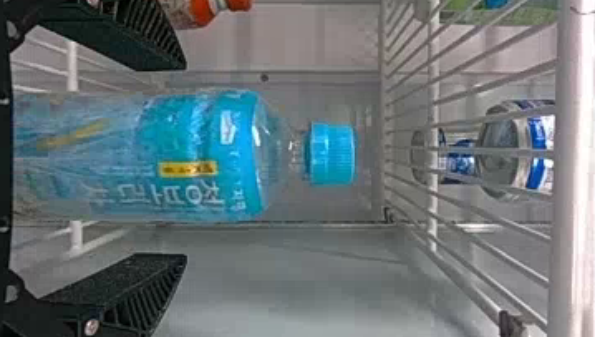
Prompt: Tell me the distance from the viewpoint to the upright blue-capped bottle near x=206, y=156.
a: 5.7 inches
b: 1.3 inches
c: 12.0 inches
d: 2.7 inches
Response: a: 5.7 inches

Prompt: Checking: how far is the surface at x=382, y=32 from my camera right now?
a: 10.5 inches
b: 4.0 inches
c: 17.1 inches
d: 6.5 inches
Response: c: 17.1 inches

Prompt: I'd like the distance from the camera to the surface at x=244, y=128.
a: 3.9 inches
b: 5.7 inches
c: 8.3 inches
Response: b: 5.7 inches

Prompt: What distance separates the upright blue-capped bottle near x=206, y=156 from the surface at x=287, y=53?
a: 7.9 inches
b: 4.7 inches
c: 2.8 inches
d: 13.2 inches
Response: d: 13.2 inches

Prompt: What's the spatial distance between the surface at x=503, y=319 and the surface at x=511, y=153?
a: 3.0 inches
b: 6.6 inches
Response: a: 3.0 inches

Prompt: Along the viewing direction, how far away is the surface at x=287, y=53?
a: 17.6 inches
b: 7.9 inches
c: 5.2 inches
d: 11.8 inches
Response: a: 17.6 inches

Prompt: Camera distance of the surface at x=130, y=326?
a: 5.0 inches
b: 10.3 inches
c: 2.4 inches
Response: a: 5.0 inches

